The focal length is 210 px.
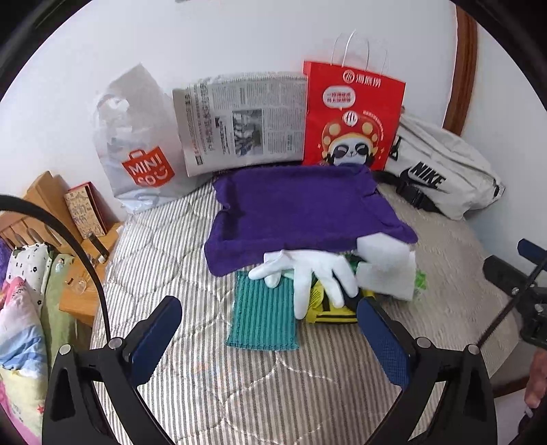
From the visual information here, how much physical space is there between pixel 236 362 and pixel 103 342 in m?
0.231

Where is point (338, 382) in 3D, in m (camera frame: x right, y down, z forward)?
(0.088, 0.188, 0.216)

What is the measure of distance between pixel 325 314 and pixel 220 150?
365 mm

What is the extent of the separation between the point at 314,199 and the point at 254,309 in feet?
0.861

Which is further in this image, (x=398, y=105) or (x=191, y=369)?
(x=398, y=105)

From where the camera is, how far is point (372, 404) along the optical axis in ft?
0.617

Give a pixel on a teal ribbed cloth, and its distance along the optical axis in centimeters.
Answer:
[263, 313], 26.8 centimeters

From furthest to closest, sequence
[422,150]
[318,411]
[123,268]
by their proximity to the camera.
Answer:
[422,150], [123,268], [318,411]

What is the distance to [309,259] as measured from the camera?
0.284 metres

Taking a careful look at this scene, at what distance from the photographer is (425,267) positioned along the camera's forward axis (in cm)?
32.0

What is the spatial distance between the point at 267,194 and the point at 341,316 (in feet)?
0.944

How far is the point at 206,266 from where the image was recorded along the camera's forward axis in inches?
13.32

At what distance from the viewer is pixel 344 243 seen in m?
0.338

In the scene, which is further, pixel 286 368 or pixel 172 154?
pixel 172 154

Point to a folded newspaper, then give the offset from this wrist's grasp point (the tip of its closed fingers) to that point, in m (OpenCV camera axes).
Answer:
(239, 120), offset (-0.062, -0.274, 0.248)

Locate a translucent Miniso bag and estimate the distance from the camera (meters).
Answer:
(136,143), 0.279 meters

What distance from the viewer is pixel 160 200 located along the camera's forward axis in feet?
1.391

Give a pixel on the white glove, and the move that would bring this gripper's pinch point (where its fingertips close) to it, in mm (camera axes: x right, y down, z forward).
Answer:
(304, 271), offset (46, 12, 150)

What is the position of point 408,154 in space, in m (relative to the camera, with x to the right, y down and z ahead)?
(0.341, -0.206, 0.408)

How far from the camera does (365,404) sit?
7.47 inches

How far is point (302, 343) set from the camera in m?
0.255
